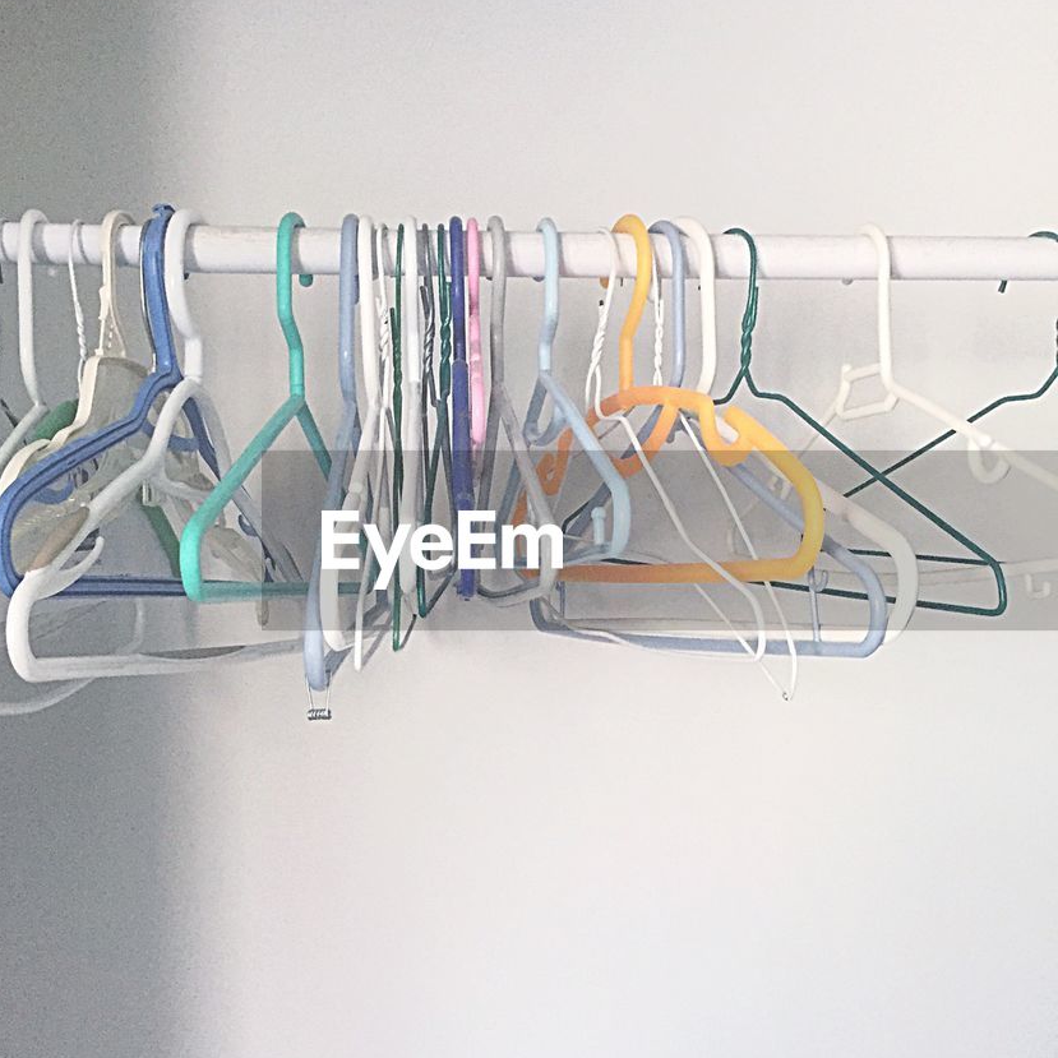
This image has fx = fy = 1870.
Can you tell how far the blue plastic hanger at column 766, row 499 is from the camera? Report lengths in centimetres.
It's roughly 99.2 cm from the lens.
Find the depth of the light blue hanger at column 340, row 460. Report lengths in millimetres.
939 mm, roughly.
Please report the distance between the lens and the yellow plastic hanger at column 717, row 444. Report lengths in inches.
Depth: 37.7 in.
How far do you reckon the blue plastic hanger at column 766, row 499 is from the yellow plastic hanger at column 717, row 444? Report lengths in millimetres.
53 mm
